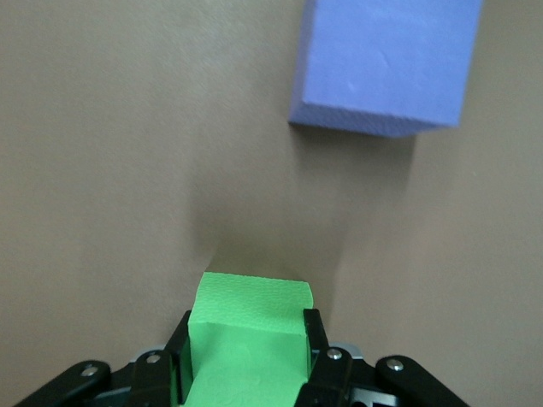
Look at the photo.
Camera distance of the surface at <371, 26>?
About 4.6 inches.

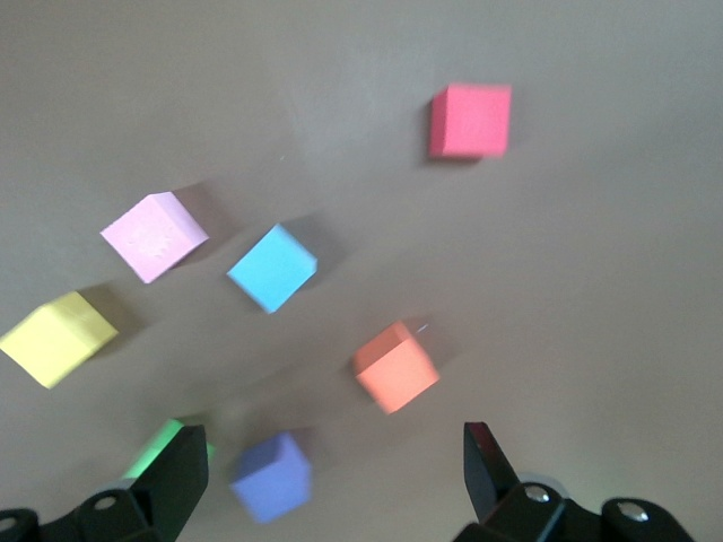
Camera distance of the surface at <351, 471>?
About 21.6 inches.

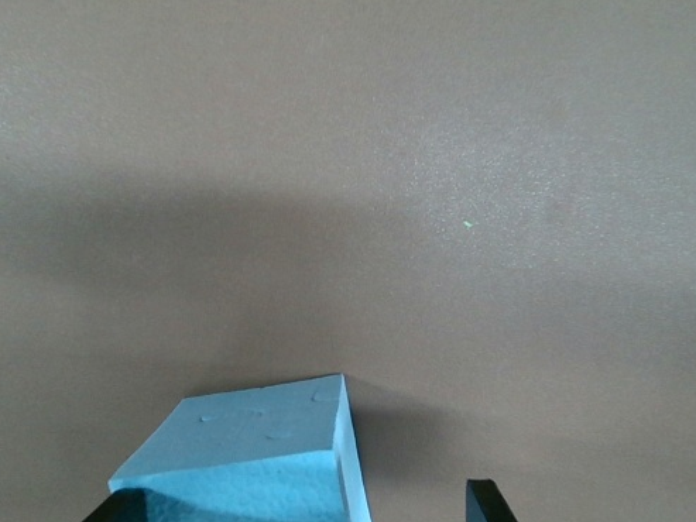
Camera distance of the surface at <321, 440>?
About 5.6 inches.

